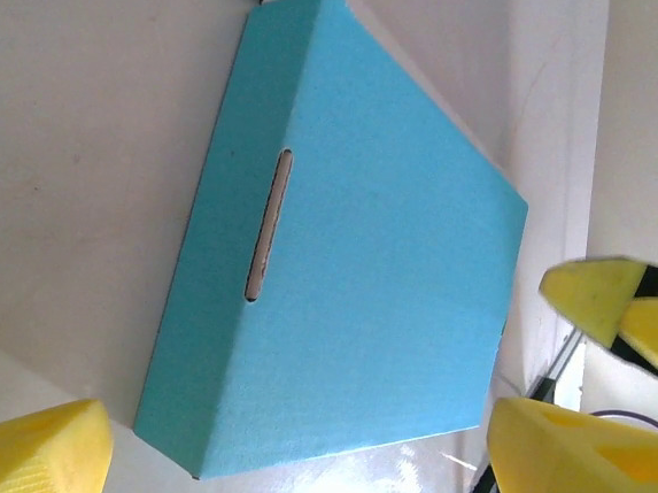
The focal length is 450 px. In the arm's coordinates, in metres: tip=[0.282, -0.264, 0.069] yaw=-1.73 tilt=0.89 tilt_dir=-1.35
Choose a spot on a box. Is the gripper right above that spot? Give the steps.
Box: at (371, 278)
Where the gripper would land: (214, 385)
Offset right in the picture ~ 0.060 m
Offset up in the picture ~ 0.018 m
Picture right, in the arm's axes = (cos(yaw), sin(yaw)) = (cos(-1.73), sin(-1.73)) = (-0.159, -0.987)
Picture up, in the arm's axes = (-sin(yaw), cos(yaw)) = (0.987, -0.159)
Move = offset right * picture right + offset up * picture up = 0.060 * (-0.159, -0.987) + 0.018 * (0.987, -0.159) = (0.008, -0.062) m
Target = tip + move = (0.282, -0.264) + (0.008, -0.062) = (0.290, -0.326) m
Distance to move = sqrt(0.008**2 + (-0.062)**2) = 0.063 m
Lined up (within 0.02 m)? 0.063 >= 0.02, so no
